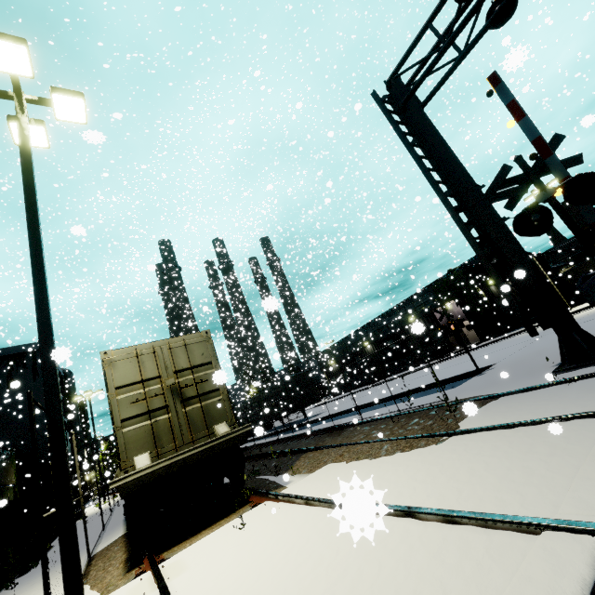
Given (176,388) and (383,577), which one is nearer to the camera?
(383,577)

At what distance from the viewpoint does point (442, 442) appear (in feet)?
16.4

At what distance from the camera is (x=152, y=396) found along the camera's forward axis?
268 inches

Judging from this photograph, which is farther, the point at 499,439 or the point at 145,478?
the point at 145,478

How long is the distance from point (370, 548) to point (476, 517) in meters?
1.03

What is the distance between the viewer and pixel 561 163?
287 inches

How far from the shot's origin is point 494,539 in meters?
2.25

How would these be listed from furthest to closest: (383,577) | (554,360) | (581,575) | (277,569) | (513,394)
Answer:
(554,360), (513,394), (277,569), (383,577), (581,575)

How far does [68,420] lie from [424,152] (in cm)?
5452

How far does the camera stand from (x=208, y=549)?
4477mm

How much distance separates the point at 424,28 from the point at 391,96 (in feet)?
5.30

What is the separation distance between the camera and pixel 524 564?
1.90m

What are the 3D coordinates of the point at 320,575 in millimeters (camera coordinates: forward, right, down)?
(2717, 208, 2534)

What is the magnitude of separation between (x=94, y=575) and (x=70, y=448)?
152 feet

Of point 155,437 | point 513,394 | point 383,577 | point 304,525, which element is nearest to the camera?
point 383,577

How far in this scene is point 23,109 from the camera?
21.3 feet

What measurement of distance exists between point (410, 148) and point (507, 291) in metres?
4.69

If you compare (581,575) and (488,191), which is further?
(488,191)

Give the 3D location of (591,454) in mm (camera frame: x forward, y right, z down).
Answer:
(2797, 2766, 1473)

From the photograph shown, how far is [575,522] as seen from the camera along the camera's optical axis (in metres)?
1.98

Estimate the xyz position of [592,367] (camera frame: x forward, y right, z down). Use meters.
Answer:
(5.73, 5.68, 1.35)

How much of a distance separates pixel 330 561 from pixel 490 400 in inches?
206

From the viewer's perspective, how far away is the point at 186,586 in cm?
359
